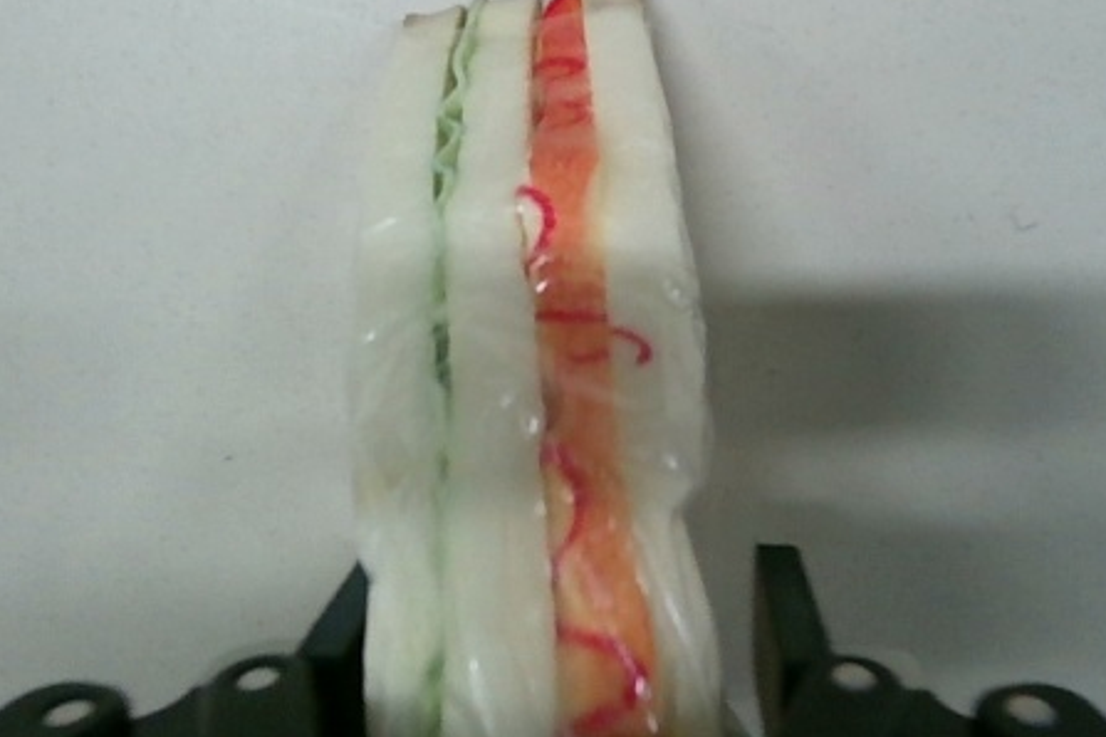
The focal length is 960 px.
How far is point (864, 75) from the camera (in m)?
0.193
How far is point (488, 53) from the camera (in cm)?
17.3
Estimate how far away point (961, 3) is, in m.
0.192
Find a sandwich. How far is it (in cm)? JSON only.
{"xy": [530, 416], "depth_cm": 12.6}
